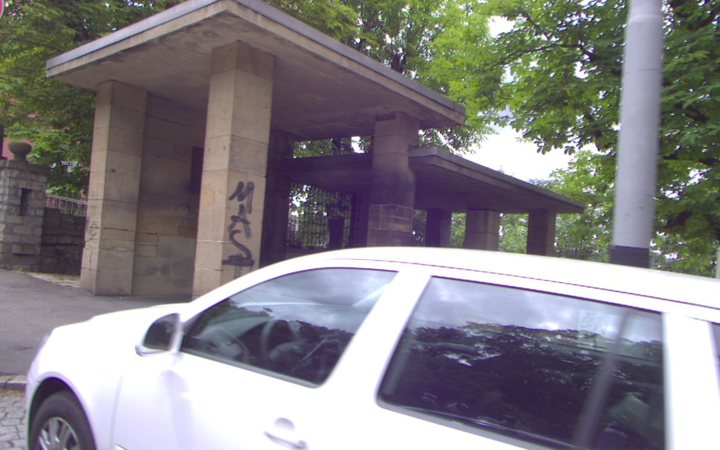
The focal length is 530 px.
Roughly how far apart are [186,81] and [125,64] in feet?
2.54

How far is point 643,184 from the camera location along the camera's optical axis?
10.6 feet

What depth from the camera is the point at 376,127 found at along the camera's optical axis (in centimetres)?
881

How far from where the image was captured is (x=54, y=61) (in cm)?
949

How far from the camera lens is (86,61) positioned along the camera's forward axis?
735 cm

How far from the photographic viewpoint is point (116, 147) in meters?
8.02

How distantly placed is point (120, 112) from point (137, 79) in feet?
1.93

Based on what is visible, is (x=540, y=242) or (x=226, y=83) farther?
(x=540, y=242)

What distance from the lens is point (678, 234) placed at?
9.68 metres

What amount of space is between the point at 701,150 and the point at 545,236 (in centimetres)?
510

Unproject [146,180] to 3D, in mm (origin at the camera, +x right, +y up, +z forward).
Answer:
(-3297, 654, 8580)

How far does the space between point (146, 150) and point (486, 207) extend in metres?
6.03

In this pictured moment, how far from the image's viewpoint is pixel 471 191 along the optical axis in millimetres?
10147

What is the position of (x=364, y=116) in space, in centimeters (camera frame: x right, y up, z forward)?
(8, 166, 856)

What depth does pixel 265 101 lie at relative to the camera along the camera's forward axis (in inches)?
244

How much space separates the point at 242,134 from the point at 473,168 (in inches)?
163

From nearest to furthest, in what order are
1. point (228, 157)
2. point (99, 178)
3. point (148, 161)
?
point (228, 157) < point (99, 178) < point (148, 161)

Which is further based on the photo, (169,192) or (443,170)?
(169,192)

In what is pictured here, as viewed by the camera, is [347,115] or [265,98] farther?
[347,115]

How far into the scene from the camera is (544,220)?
1233 cm

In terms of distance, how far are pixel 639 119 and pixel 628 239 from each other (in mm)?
731

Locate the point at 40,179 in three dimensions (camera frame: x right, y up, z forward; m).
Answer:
(-5.64, 0.76, 9.94)

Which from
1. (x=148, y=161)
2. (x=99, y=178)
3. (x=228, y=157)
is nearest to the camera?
(x=228, y=157)
